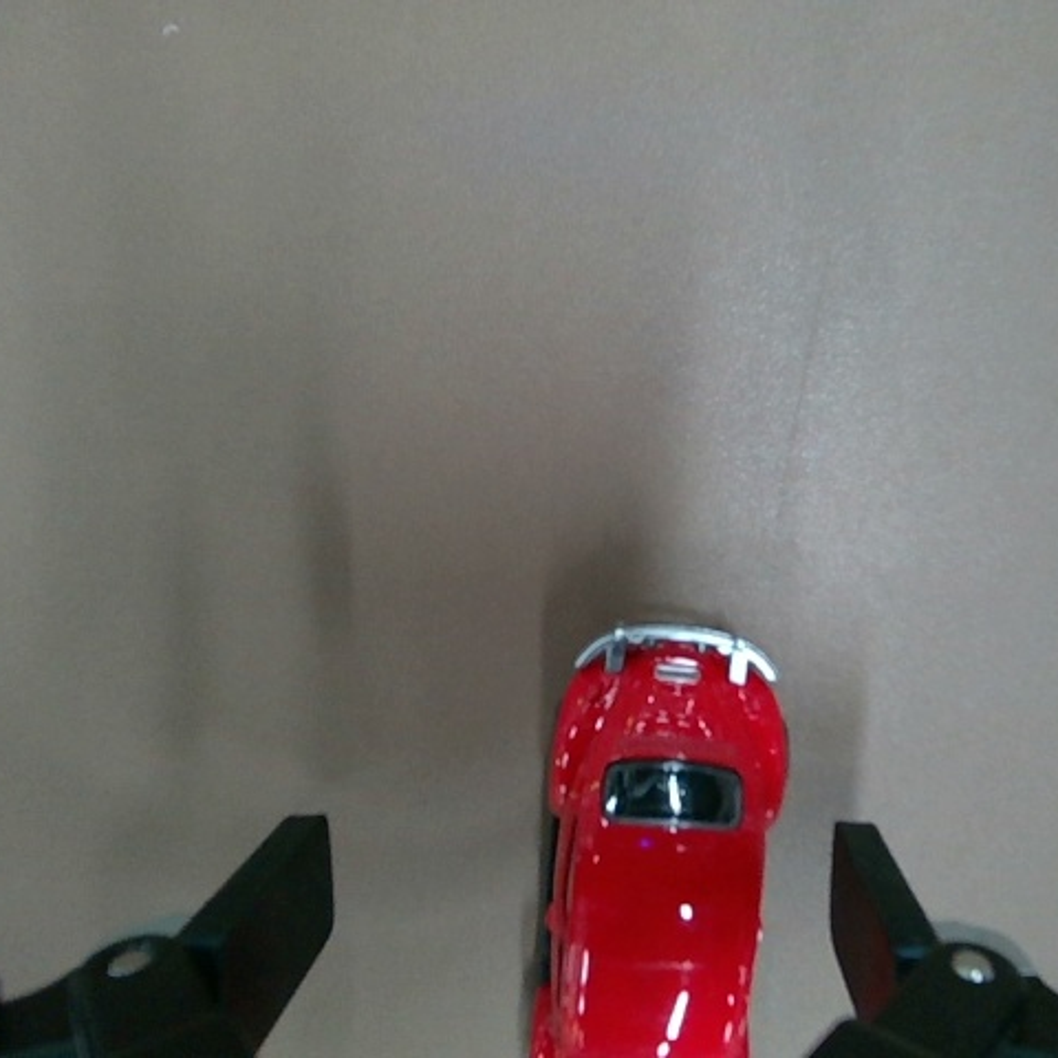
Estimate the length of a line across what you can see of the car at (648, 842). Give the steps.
Physical size: about 3.9 cm
Opposite edges: (555, 837), (764, 850)
Apparent size = sqrt((764 - 555)^2 + (850 - 837)^2) = 209 px
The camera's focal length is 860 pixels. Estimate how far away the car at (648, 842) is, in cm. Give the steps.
Distance from the camera = focal length * physical size / apparent size = 860 * 3.9 / 209 = 16.0 cm
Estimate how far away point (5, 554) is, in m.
0.173
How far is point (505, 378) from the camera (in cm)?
17.3
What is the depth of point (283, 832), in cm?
14.0
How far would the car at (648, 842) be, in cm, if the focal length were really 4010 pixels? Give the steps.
Distance from the camera = focal length * physical size / apparent size = 4010 * 3.9 / 209 = 74.8 cm
